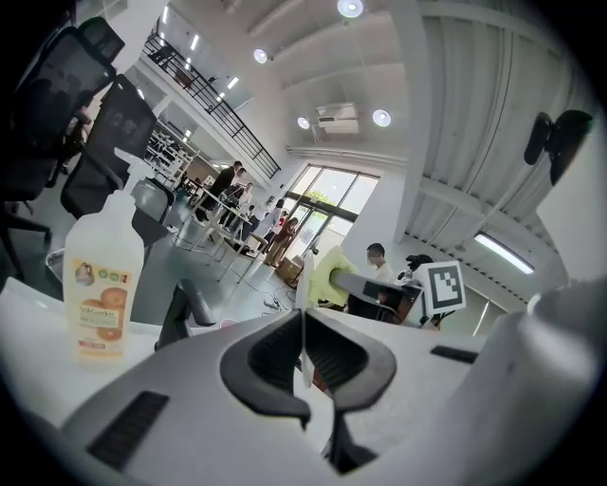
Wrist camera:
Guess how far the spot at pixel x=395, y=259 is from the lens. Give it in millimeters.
3026
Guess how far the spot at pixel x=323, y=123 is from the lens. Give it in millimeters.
4165
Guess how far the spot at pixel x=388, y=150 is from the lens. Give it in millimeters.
3754
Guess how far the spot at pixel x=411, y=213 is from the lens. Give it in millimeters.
2021
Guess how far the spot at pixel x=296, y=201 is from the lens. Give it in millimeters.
5494
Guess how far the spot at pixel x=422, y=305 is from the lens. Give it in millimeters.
135
